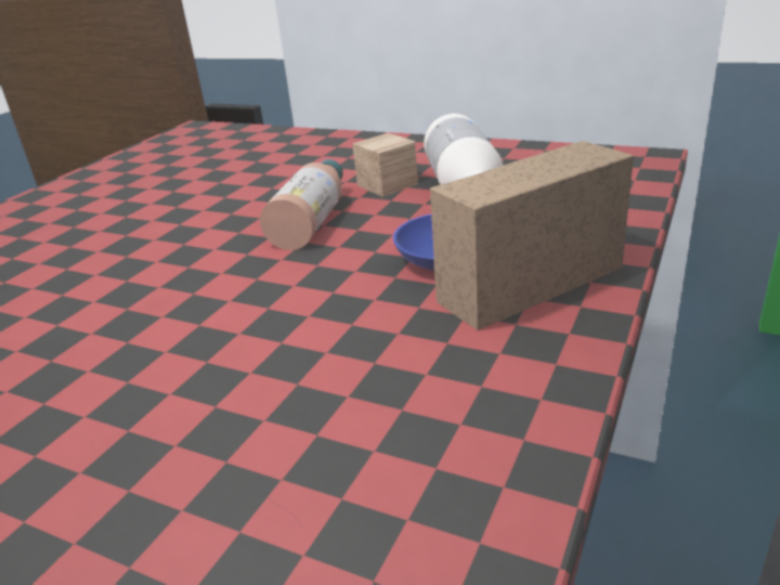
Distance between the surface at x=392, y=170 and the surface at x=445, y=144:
74 mm
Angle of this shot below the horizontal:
30°
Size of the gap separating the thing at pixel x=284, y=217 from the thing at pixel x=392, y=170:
24 mm
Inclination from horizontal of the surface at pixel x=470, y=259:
90°
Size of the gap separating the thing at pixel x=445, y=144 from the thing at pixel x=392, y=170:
14 mm
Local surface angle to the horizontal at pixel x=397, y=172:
90°
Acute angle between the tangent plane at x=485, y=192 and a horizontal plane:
0°
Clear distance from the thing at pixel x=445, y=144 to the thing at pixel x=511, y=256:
95 mm
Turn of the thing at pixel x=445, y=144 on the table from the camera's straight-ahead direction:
3°
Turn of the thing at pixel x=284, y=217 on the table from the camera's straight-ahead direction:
16°
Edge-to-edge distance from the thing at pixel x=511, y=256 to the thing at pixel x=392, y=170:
231 mm
